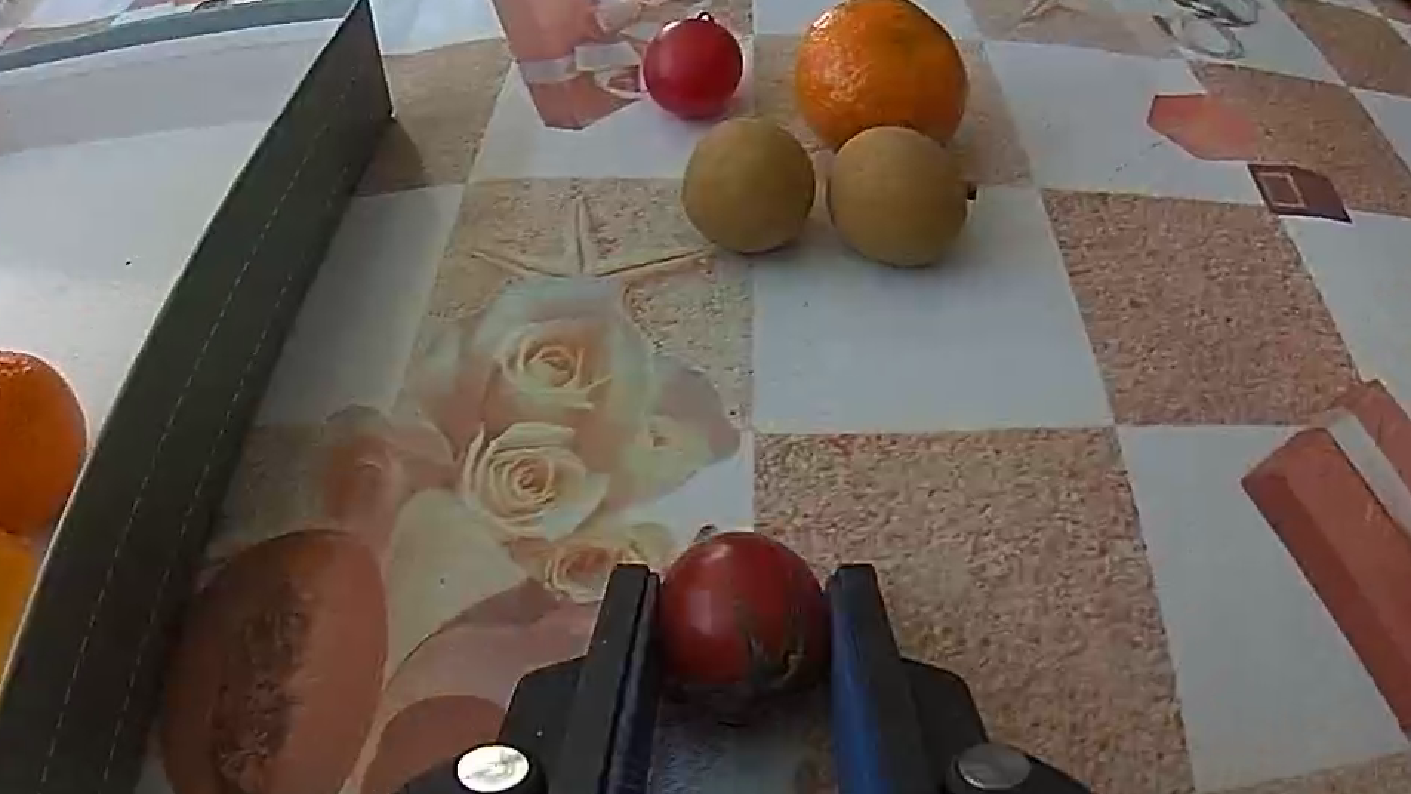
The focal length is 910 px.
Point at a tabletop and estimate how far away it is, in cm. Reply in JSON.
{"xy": [909, 379], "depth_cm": 15.6}
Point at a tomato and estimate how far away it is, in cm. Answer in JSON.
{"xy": [742, 639], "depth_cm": 10.5}
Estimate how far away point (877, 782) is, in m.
0.076
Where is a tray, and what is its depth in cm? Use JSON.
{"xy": [273, 231], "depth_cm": 15.3}
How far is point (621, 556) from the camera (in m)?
0.134
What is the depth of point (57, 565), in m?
0.090
